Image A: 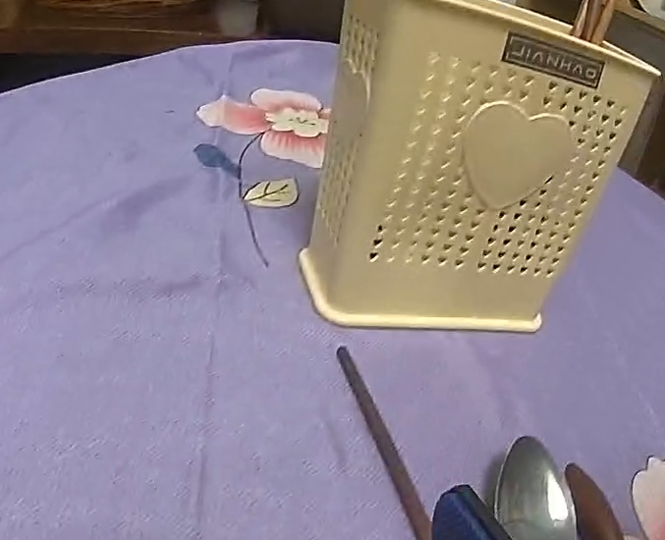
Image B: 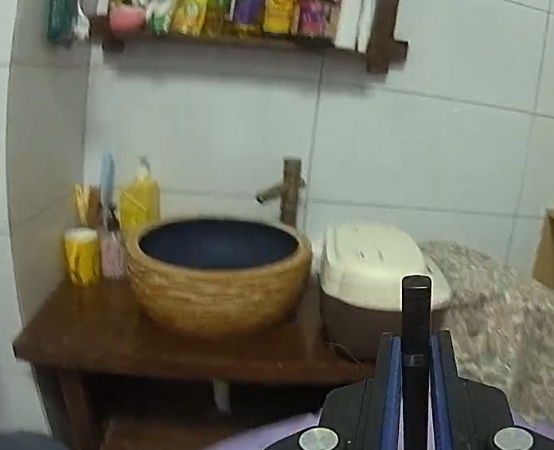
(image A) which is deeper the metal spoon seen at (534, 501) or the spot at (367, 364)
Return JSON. {"value": "spot at (367, 364)"}
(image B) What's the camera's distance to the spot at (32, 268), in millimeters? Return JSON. {"value_mm": 930}
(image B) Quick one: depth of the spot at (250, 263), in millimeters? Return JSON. {"value_mm": 1086}
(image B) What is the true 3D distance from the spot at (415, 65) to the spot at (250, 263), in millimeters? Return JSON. {"value_mm": 634}
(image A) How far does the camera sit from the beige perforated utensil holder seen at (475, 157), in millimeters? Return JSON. {"value_mm": 247}
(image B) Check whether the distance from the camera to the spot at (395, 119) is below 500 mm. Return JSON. {"value": false}
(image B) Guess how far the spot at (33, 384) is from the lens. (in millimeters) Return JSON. {"value_mm": 915}
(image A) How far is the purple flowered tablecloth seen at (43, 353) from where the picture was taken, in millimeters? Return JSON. {"value_mm": 220}
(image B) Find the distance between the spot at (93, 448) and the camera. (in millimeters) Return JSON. {"value_mm": 907}
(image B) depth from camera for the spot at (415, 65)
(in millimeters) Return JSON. {"value_mm": 1155}
